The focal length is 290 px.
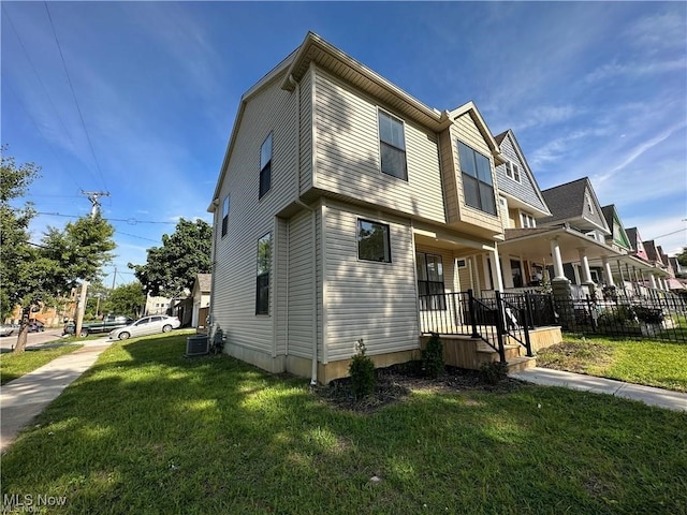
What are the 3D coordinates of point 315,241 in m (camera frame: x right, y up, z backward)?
(-0.60, 0.33, -6.19)

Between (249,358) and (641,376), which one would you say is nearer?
(641,376)

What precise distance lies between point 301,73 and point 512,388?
25.2 ft

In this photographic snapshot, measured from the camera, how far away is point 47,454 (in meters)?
3.35

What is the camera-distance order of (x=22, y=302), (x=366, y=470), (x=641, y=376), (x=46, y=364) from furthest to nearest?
(x=22, y=302) → (x=46, y=364) → (x=641, y=376) → (x=366, y=470)

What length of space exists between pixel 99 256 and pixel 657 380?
2036 centimetres

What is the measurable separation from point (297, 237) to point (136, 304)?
5357cm

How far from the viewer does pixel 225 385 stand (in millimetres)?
6000

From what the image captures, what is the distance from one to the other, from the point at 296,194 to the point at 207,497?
16.7 ft

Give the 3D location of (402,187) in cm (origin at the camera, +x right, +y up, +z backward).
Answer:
(147, 177, -740)

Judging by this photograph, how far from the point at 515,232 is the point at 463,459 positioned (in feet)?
37.1

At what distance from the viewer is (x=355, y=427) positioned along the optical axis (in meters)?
3.79

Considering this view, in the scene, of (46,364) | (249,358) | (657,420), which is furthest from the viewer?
(46,364)

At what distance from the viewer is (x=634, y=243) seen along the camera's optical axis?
2884cm

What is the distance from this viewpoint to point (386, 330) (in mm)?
6613

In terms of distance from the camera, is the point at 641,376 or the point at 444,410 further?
the point at 641,376

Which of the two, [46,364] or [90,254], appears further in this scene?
[90,254]

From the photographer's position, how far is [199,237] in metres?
37.4

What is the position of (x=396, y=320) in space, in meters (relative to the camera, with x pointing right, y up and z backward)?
(1.24, -1.46, -6.84)

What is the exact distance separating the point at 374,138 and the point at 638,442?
6.73m

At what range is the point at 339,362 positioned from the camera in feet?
18.9

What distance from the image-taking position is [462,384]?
17.9ft

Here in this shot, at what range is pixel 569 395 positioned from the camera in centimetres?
443
